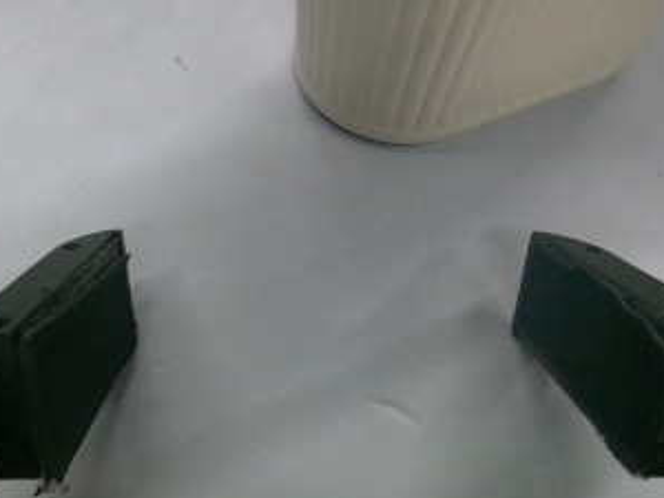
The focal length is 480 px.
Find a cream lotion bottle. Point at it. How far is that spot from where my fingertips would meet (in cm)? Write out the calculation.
Where the fingertips would meet: at (337, 274), depth ≈ 11.2 cm
Cream lotion bottle: at (454, 60), depth ≈ 9.9 cm
Ahead = object depth - fingertip depth = 9.9 - 11.2 = -1.3 cm
Right of the fingertips ≈ 2.3 cm
Down from the fingertips ≈ -4.4 cm
Total distance = √(ahead² + right² + down²) = √((-1.3)² + 2.3² + (-4.4)²) = 5.1 cm
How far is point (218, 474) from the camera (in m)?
0.09
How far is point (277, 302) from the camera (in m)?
0.10
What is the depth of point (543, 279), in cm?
8.0
